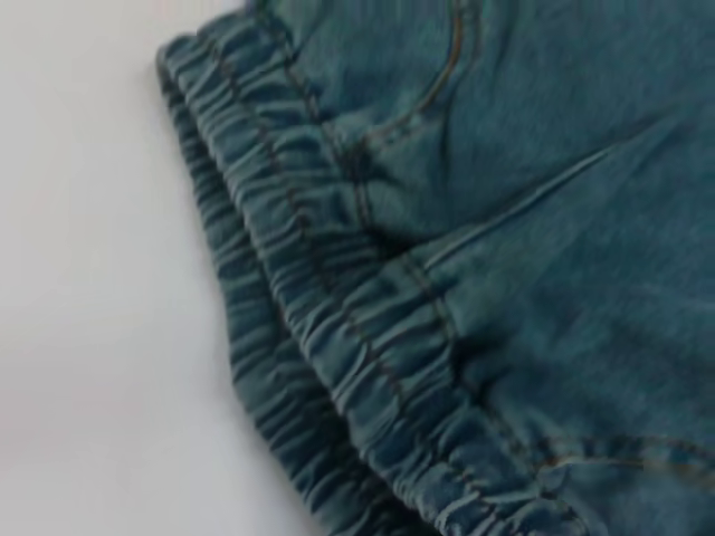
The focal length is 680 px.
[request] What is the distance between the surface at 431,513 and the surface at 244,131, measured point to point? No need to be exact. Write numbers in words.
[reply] Six inches
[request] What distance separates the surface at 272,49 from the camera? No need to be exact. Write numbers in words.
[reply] Ten inches
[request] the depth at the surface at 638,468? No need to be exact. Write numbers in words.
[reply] Eight inches
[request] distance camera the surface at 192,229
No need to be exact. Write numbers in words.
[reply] Ten inches
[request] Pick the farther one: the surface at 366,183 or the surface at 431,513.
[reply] The surface at 366,183
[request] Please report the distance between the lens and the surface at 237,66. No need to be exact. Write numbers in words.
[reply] Ten inches
